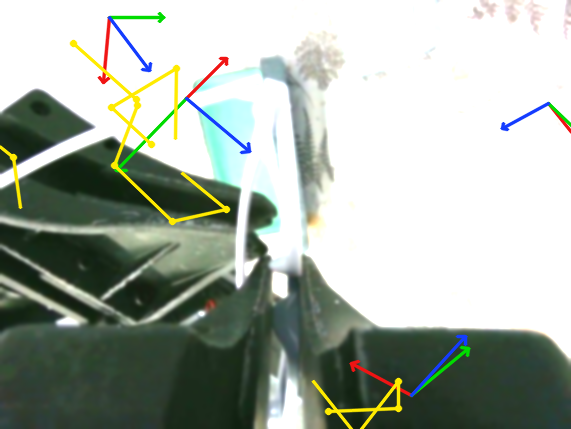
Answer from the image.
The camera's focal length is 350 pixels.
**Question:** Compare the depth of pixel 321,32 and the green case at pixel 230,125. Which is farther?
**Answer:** green case at pixel 230,125

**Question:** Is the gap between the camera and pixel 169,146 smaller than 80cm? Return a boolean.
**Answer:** true

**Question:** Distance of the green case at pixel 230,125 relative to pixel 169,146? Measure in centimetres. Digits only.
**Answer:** 21.3

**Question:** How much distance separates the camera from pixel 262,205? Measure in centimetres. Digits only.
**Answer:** 14.9

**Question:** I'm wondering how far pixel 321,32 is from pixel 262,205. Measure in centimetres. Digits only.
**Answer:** 18.9

